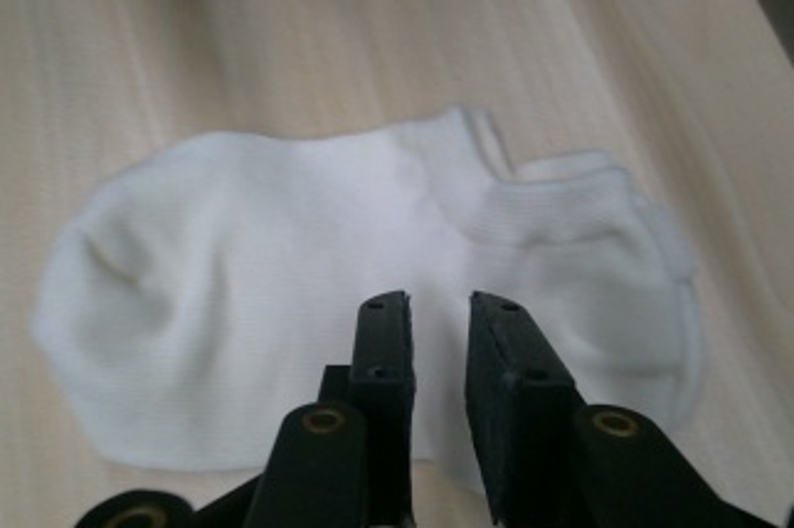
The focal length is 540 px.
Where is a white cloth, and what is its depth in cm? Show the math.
Location: (225, 250)
Endpoints: (38, 339), (691, 272)
Apparent size = √((691 − 38)² + (339 − 272)²) = 656 px
Real size ≈ 17.3 cm
Depth = focal length × real size / apparent size = 540 × 17.3 / 656 = 14.2 cm
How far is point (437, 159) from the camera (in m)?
0.146
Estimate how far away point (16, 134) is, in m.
0.155
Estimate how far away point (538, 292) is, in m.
0.138
